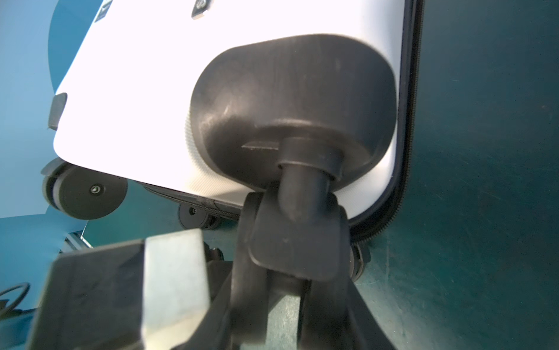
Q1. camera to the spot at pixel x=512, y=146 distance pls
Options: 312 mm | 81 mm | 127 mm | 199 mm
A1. 199 mm

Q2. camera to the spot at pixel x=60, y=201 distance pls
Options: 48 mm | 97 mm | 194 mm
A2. 194 mm

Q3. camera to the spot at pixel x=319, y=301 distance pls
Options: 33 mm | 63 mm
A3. 63 mm

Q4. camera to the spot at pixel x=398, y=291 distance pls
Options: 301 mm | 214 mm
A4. 214 mm

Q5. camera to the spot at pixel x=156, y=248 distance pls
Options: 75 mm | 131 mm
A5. 75 mm

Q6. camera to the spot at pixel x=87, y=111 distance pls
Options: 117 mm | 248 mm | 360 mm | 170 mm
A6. 170 mm

